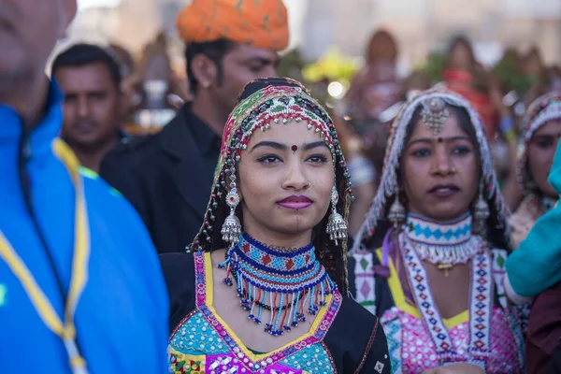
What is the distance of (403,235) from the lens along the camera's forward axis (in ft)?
11.8

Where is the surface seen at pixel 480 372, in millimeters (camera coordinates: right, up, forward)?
(738, -687, 2961)

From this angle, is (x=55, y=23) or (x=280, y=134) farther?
(x=280, y=134)

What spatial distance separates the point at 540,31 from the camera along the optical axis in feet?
82.5

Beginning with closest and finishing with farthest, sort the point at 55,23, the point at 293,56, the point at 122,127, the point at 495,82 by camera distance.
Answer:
the point at 55,23, the point at 122,127, the point at 495,82, the point at 293,56

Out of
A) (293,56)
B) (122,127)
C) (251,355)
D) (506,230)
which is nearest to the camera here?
(251,355)

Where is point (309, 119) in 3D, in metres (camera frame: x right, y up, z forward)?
(0.09, 0.22, 2.65)

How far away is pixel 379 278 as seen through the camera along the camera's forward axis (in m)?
3.43

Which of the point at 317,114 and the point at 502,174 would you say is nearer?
the point at 317,114

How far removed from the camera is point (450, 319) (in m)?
3.32

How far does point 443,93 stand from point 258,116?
132cm

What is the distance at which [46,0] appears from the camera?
1362 millimetres

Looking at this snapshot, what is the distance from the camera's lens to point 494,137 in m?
6.54

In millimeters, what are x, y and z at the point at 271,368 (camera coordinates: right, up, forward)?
(-27, -558, 2455)

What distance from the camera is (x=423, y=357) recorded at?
318cm

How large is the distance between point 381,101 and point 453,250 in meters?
4.37

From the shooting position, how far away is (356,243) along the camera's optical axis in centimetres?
380

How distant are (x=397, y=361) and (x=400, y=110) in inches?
47.1

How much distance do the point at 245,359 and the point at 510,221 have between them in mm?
2331

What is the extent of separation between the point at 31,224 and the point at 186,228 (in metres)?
2.42

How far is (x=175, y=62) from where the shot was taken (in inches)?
356

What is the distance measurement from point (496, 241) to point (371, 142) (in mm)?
2202
